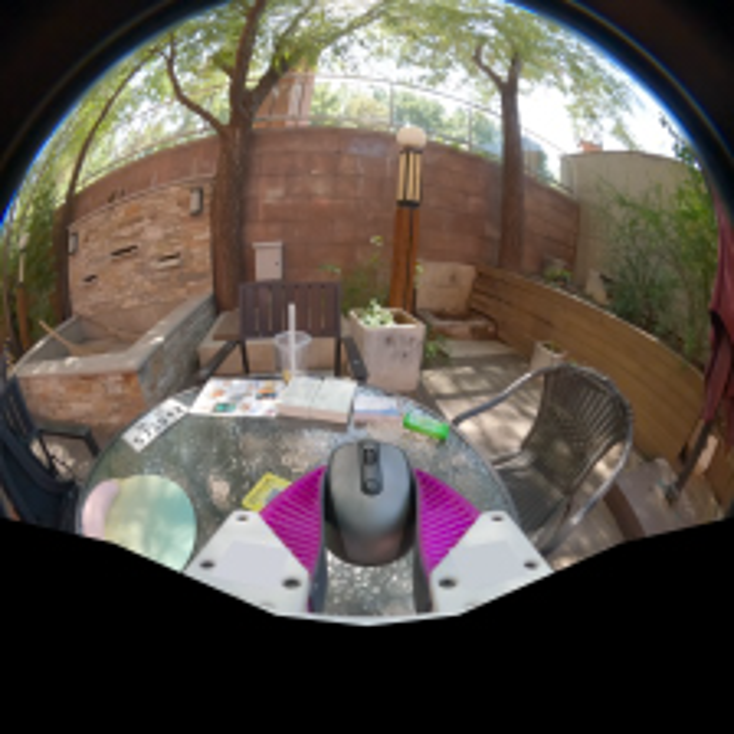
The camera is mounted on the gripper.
depth of pixel x=450, y=158 Answer: 293cm.
What is the depth value of pixel x=312, y=329? Answer: 132cm.
Could you estimate how far pixel x=234, y=496 is from the camera? Answer: 38cm.
